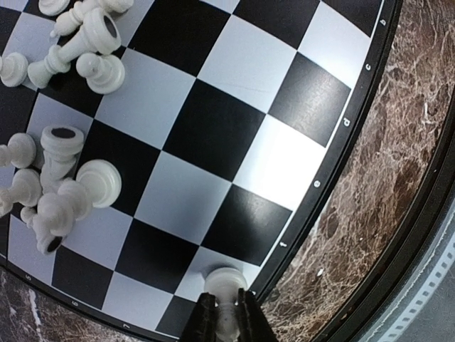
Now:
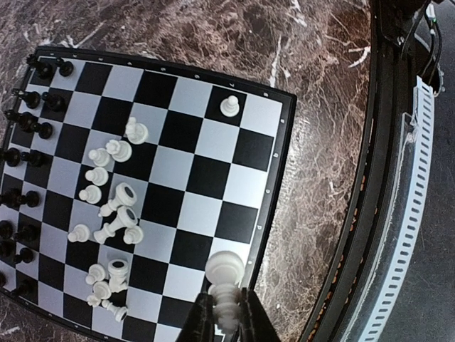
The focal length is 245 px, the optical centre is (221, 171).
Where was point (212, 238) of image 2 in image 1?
[263, 115]
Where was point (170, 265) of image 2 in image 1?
[162, 154]
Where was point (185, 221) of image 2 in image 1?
[218, 69]
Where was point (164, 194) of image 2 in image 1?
[191, 9]
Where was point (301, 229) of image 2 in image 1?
[385, 156]
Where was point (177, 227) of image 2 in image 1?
[198, 76]
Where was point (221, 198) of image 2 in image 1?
[295, 47]
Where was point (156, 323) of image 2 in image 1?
[112, 271]
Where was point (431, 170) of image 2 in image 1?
out of view
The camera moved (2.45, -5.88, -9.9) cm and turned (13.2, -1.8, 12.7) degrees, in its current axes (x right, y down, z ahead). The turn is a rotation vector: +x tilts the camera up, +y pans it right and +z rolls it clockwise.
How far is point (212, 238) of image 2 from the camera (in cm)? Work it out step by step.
In image 1: (263, 115)
Lens distortion: small
With the camera's turn undone = (263, 115) rotated by (-13.2, 1.8, -12.7) degrees = (263, 163)
Disparity in y = 163 - 238 = -75 px
Pixels from centre = 163 - 171 = -8 px
Depth = (focal length · move down - pixels from centre · move ahead) / disparity = (245 · (-5.88) - (-8) · (-9.9)) / (-75) = (-1440.6 - 79.2) / (-75) = -1519.8 / (-75) = 20.3 cm
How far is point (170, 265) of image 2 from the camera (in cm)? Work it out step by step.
In image 1: (162, 154)
Lens distortion: too large to triangulate
Estimated depth ≈ 19.3 cm
